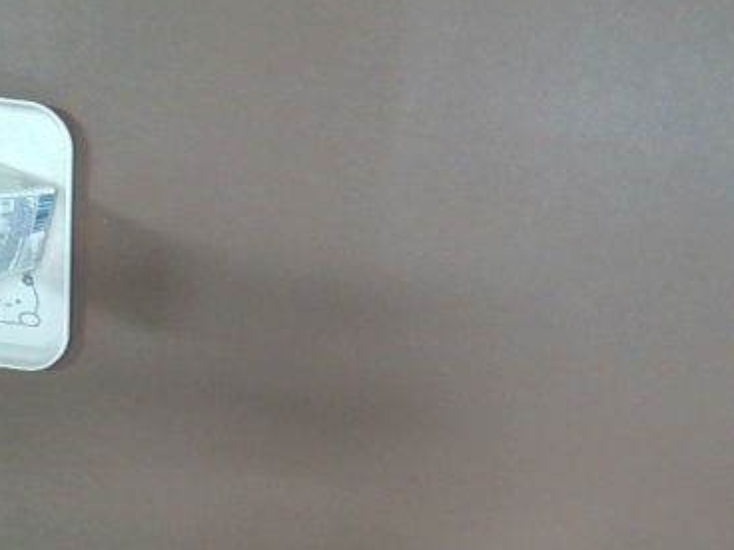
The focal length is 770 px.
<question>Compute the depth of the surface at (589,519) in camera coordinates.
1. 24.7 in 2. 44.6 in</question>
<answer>1.</answer>
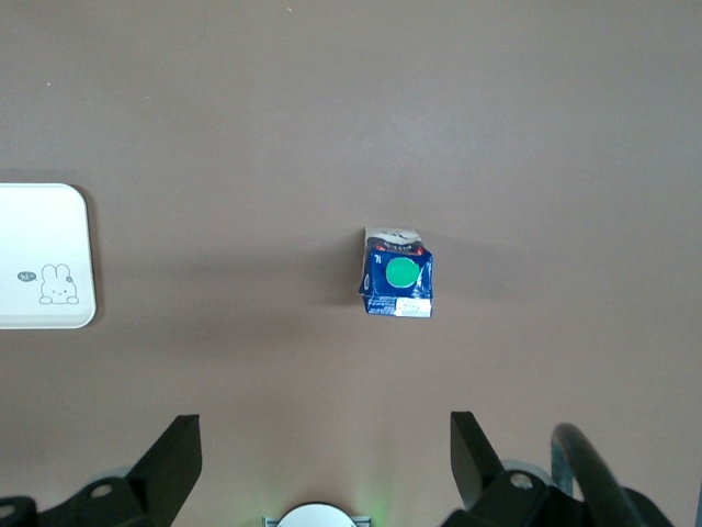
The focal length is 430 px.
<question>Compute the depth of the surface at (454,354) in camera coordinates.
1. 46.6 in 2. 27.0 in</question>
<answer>2.</answer>
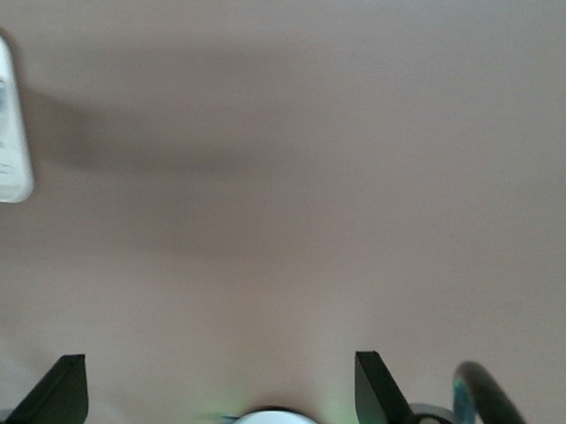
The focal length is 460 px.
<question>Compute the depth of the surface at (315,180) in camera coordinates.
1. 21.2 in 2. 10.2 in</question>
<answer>1.</answer>
